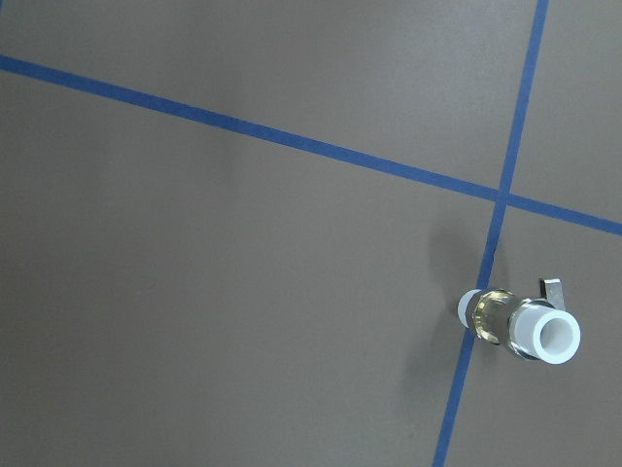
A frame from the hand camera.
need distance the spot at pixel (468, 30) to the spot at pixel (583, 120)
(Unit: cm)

They're about 12.4 cm apart.

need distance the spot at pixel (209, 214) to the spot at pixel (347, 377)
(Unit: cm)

They're about 16.6 cm apart.

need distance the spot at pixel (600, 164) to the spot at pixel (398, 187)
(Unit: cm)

They're about 17.8 cm apart.

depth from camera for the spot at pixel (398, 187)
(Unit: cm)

35.6 cm or so.

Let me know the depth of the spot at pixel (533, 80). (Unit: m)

0.370 m.

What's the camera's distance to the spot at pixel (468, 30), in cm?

36.0 cm, roughly.

